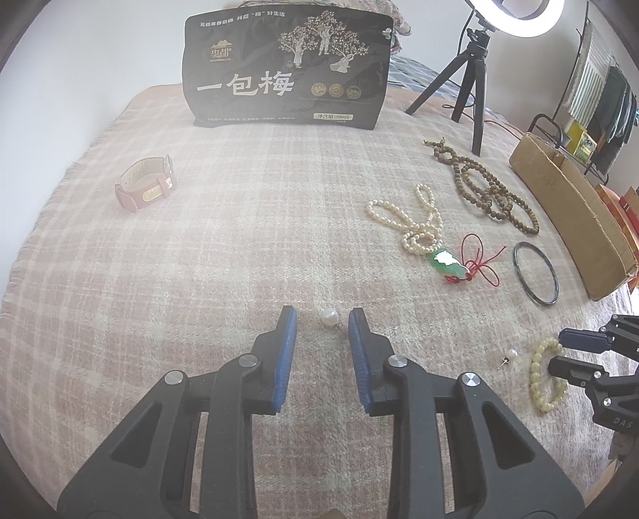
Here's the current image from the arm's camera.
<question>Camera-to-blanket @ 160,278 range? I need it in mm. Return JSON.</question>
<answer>{"result_mm": 129}</answer>
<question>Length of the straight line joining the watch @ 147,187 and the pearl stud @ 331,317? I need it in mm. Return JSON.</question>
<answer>{"result_mm": 163}</answer>
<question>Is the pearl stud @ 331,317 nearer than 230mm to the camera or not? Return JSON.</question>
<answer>{"result": true}</answer>
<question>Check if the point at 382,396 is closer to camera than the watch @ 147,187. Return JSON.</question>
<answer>{"result": true}</answer>
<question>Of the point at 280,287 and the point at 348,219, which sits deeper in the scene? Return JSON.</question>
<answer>{"result": "point at 348,219"}</answer>
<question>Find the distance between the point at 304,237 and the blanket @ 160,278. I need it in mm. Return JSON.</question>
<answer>{"result_mm": 98}</answer>
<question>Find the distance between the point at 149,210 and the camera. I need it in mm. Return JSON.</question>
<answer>{"result_mm": 160}</answer>
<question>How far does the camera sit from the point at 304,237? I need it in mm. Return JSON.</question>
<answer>{"result_mm": 159}</answer>
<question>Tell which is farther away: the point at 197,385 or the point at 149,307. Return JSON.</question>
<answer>{"result": "point at 149,307"}</answer>
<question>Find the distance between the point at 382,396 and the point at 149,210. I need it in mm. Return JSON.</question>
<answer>{"result_mm": 197}</answer>
